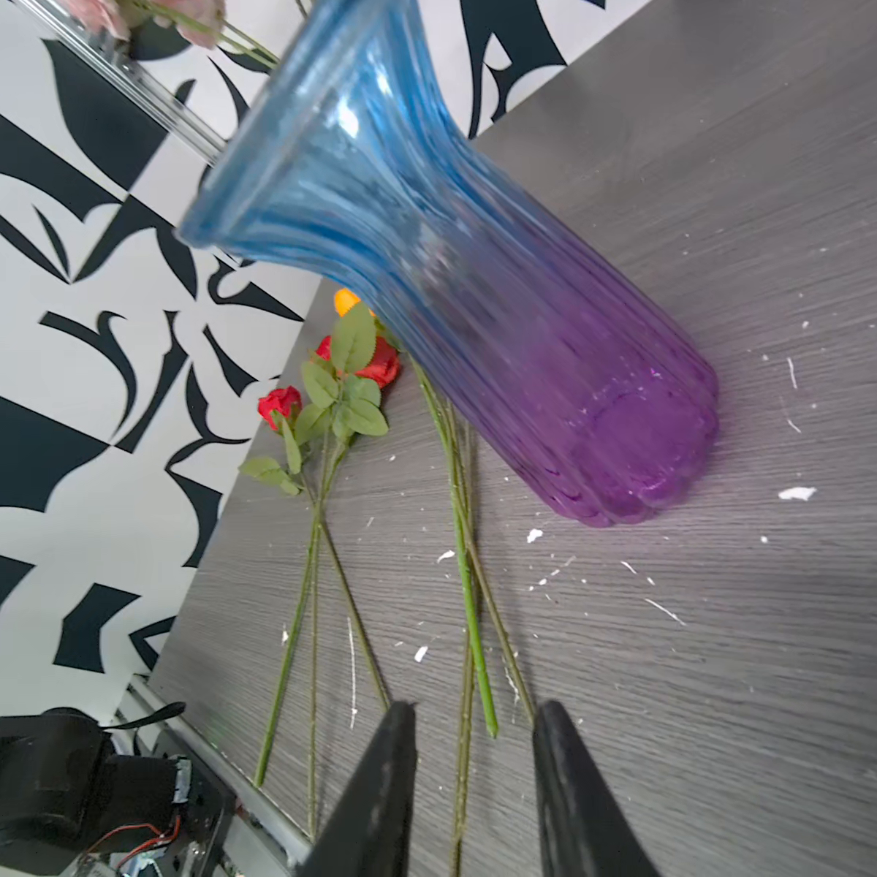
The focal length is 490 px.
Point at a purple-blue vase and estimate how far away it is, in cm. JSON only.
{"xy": [350, 187], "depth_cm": 14.0}
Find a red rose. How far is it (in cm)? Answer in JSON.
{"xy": [282, 400], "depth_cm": 61.2}
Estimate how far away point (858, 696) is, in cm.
16.7
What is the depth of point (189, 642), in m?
0.597
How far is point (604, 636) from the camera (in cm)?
23.9
